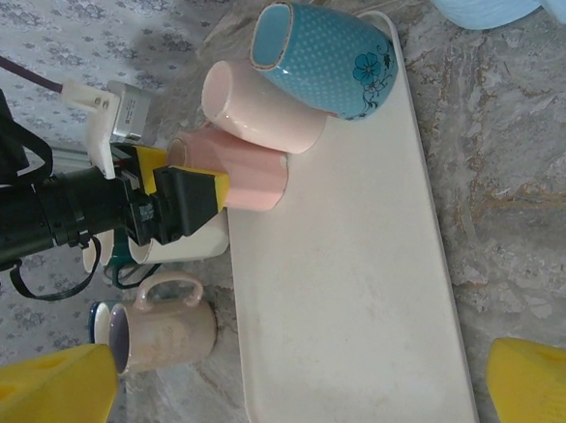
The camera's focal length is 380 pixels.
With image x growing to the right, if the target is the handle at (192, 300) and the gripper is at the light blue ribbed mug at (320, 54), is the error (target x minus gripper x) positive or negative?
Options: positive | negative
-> negative
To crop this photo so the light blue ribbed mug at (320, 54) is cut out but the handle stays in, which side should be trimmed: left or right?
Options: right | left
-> right
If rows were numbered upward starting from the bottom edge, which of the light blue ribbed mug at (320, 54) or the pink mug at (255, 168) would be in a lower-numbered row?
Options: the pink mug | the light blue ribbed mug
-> the pink mug
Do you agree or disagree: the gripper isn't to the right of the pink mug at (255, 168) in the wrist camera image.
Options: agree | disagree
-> disagree
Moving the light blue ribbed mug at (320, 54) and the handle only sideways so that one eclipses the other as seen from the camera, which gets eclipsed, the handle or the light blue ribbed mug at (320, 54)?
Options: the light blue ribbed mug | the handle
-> the handle
